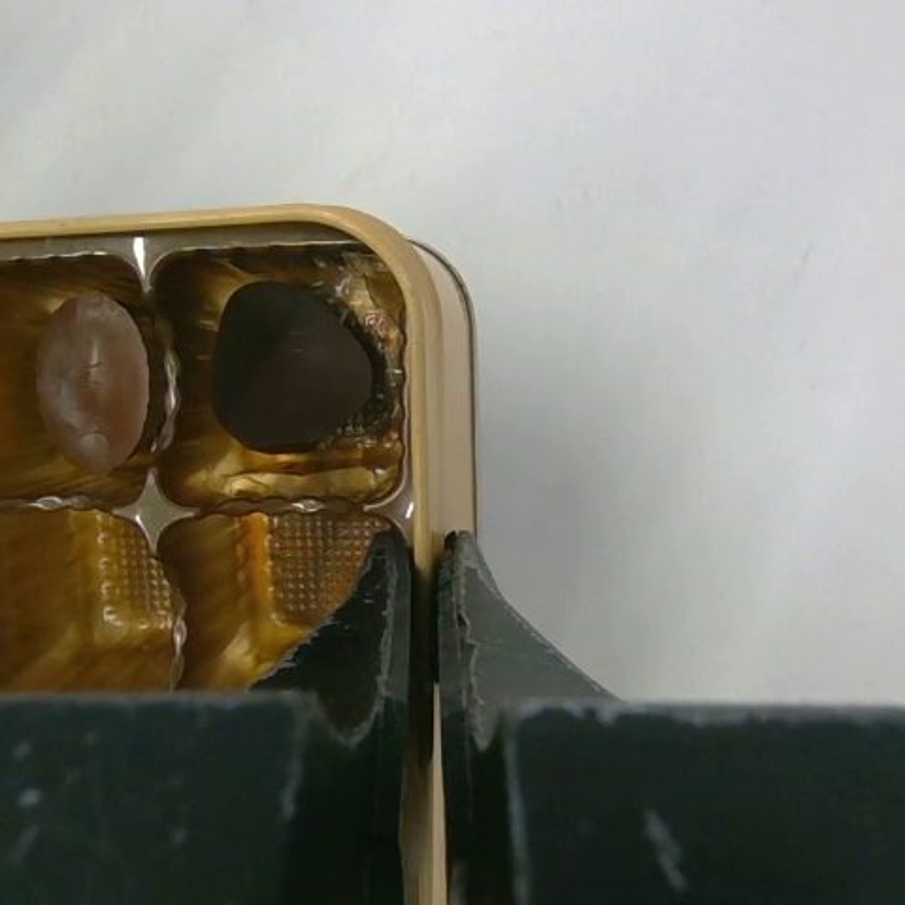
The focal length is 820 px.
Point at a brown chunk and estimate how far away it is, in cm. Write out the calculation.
Location: (93, 378)
Endpoints: (92, 293), (92, 470)
Size in the image = 470 - 293 = 177 px
Actual size ≈ 3.5 cm
Depth = focal length × actual size / size in the image = 820 × 3.5 / 177 = 16.2 cm
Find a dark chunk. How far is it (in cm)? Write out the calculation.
Location: (293, 366)
Endpoints: (294, 285), (294, 451)
Size in the image = 451 - 285 = 166 px
Actual size ≈ 3.2 cm
Depth = focal length × actual size / size in the image = 820 × 3.2 / 166 = 15.8 cm
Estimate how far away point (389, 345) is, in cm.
16.4
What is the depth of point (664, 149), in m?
0.315
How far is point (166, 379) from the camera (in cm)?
16.6
